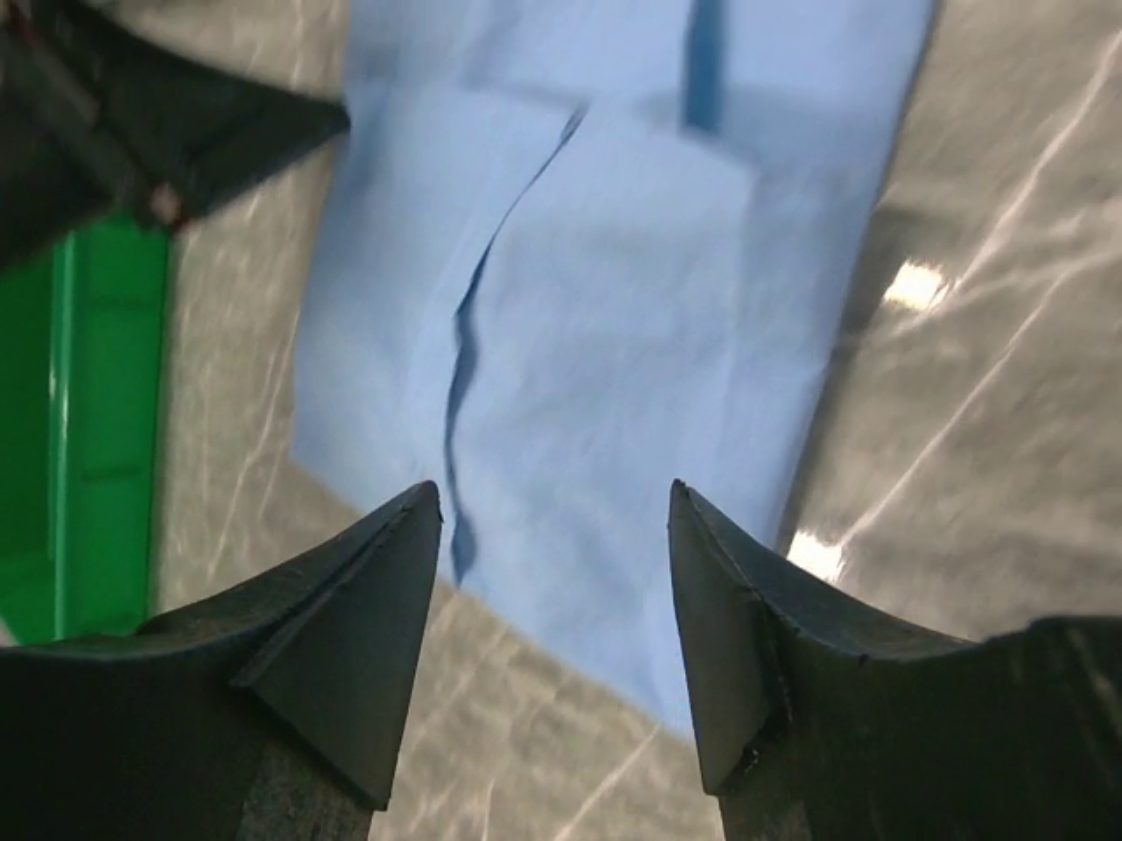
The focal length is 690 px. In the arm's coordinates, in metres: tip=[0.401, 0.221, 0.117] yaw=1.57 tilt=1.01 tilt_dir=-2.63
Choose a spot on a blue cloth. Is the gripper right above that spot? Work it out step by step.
Blue cloth: pixel (602, 202)
Where the gripper would land: (733, 464)
Offset right in the picture ~ -0.025 m
Offset up in the picture ~ 0.079 m
Picture right, in the arm's axes = (cos(yaw), sin(yaw)) = (cos(1.57), sin(1.57)) = (0.001, 1.000)
Picture up, in the arm's axes = (-sin(yaw), cos(yaw)) = (-1.000, 0.001)
Move = offset right * picture right + offset up * picture up = -0.025 * (0.001, 1.000) + 0.079 * (-1.000, 0.001) = (-0.079, -0.025) m
Target = tip + move = (0.401, 0.221) + (-0.079, -0.025) = (0.322, 0.196) m
Distance to move = sqrt((-0.079)**2 + (-0.025)**2) = 0.083 m
Lined up (within 0.02 m)? 0.083 >= 0.02, so no
